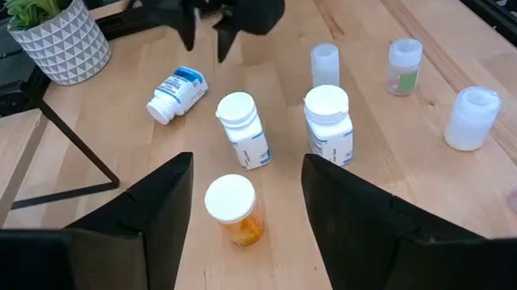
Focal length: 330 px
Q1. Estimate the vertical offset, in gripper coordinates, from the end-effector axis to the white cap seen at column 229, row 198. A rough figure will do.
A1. Down by 11 centimetres.

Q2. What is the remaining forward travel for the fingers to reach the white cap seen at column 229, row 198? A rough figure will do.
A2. 15 centimetres.

